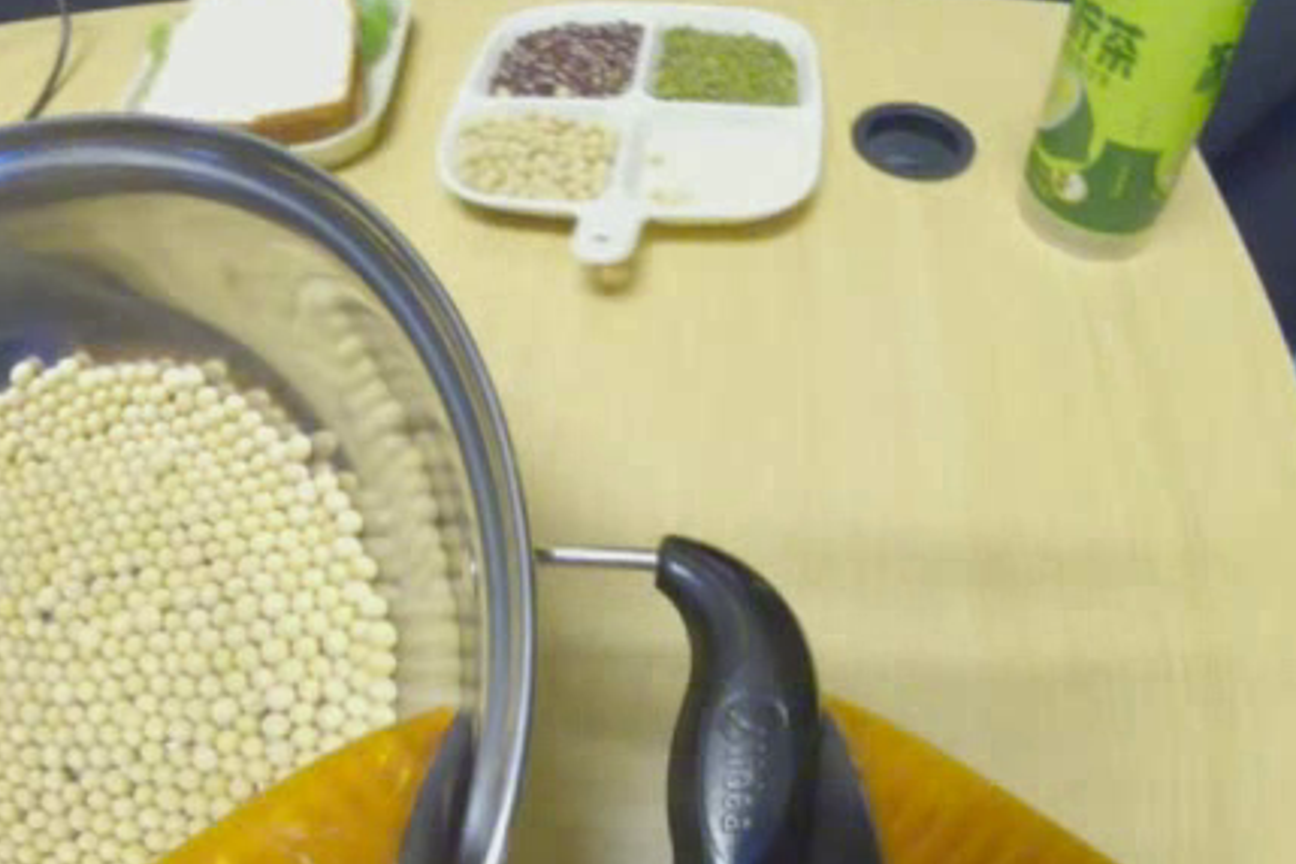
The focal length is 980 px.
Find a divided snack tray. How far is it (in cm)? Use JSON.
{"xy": [717, 158], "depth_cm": 39.4}
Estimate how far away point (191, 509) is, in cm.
21.7
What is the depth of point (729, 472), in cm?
30.9
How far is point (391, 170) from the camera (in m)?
0.43
